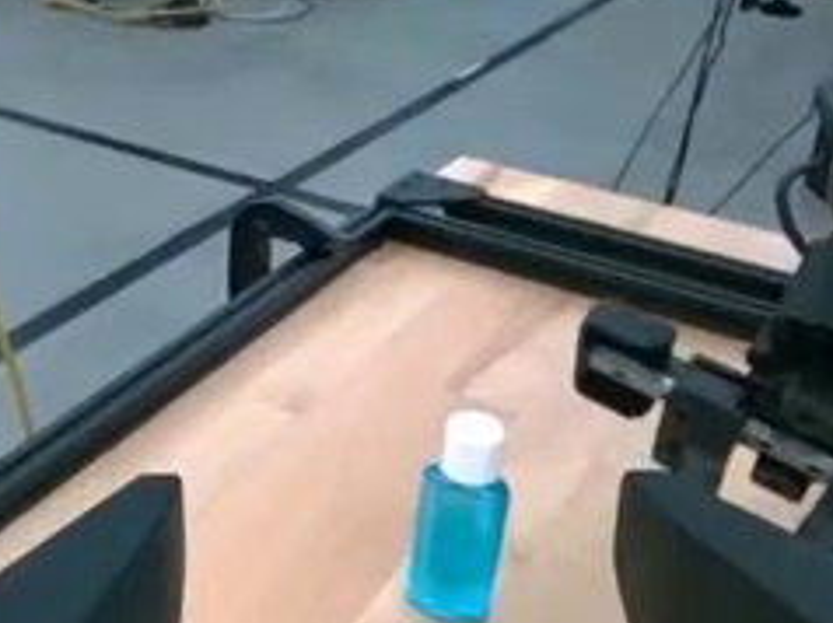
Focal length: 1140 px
Question: What does the blue bottle at (463,488) measure across? I need it in centimetres. No need to be exact. Just the number.
Answer: 3

Question: Can you tell how far the blue bottle at (463,488) is from the camera? I need it in centimetres. No need to be exact. Just the number.
Answer: 44

